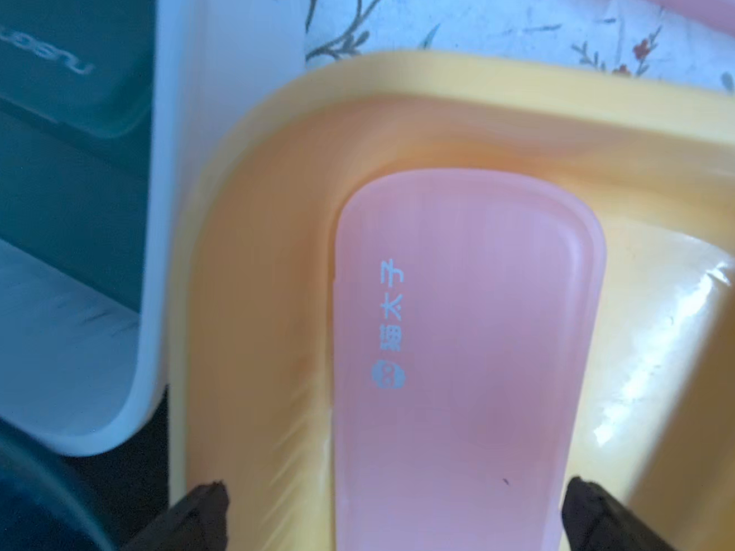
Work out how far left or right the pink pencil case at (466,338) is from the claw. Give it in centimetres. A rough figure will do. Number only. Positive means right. +2
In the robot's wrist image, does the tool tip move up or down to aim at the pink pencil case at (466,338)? up
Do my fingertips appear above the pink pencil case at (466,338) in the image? no
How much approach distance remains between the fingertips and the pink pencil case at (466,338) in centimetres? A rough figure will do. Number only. 3
